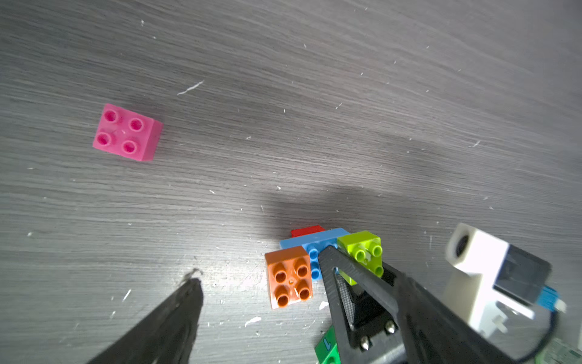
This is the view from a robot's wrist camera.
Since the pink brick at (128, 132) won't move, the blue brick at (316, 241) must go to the left in the image to meet it.
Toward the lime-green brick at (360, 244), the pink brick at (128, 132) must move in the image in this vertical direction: down.
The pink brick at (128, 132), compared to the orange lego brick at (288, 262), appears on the left side in the image.
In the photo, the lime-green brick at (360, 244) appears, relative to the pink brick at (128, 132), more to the right.
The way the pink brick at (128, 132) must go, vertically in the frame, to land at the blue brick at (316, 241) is down.
